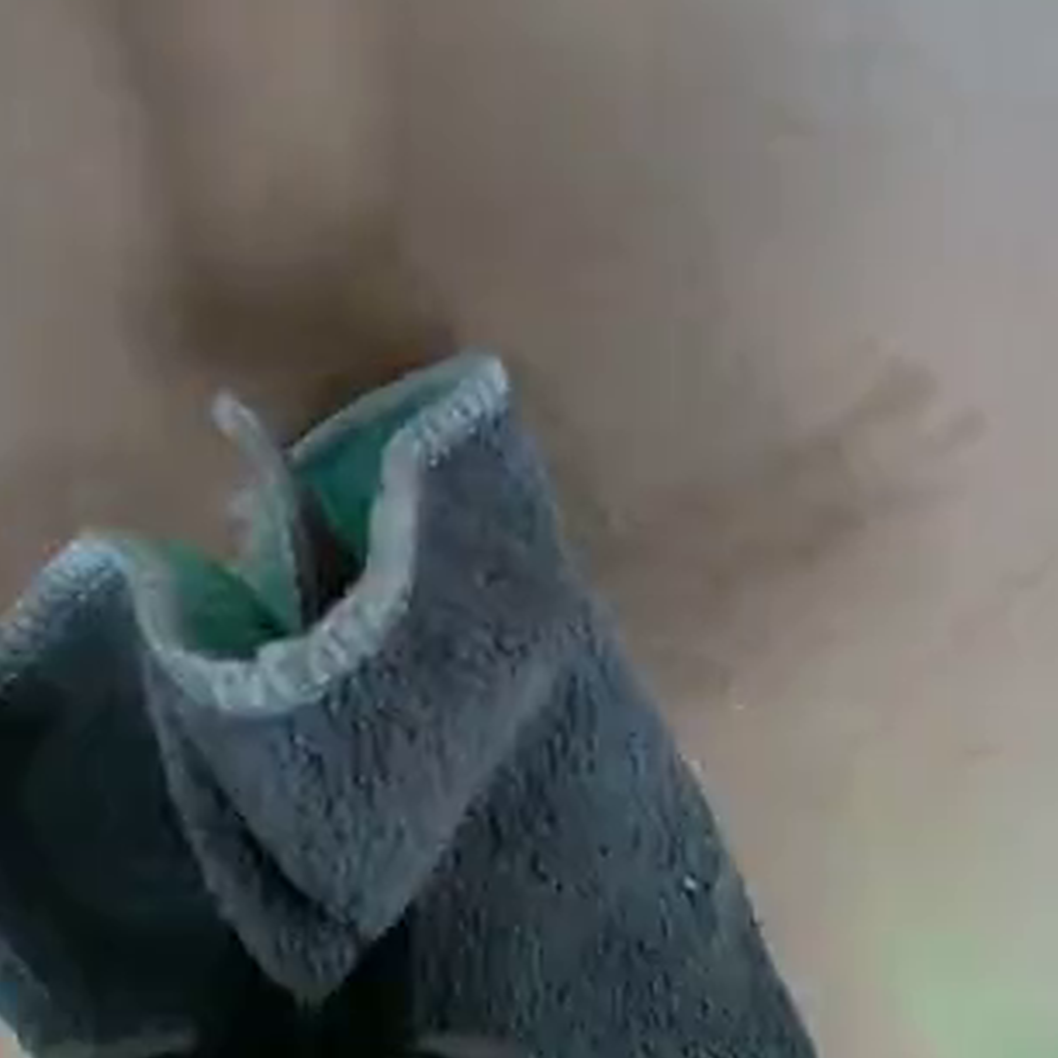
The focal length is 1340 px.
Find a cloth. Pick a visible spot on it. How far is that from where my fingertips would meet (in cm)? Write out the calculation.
Where the fingertips would meet: at (336, 958), depth ≈ 15.6 cm
Cloth: at (171, 762), depth ≈ 13.1 cm
Forward = object depth - fingertip depth = 13.1 - 15.6 = -2.5 cm
Right of the fingertips ≈ -1.5 cm
Down from the fingertips ≈ -2.8 cm
Straight-line distance = sqrt(forward^2 + right^2 + down^2) = sqrt((-2.5)^2 + (-1.5)^2 + (-2.8)^2) = 4.0 cm
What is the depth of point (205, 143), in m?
0.166
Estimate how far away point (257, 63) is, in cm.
16.1
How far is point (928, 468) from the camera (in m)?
0.219
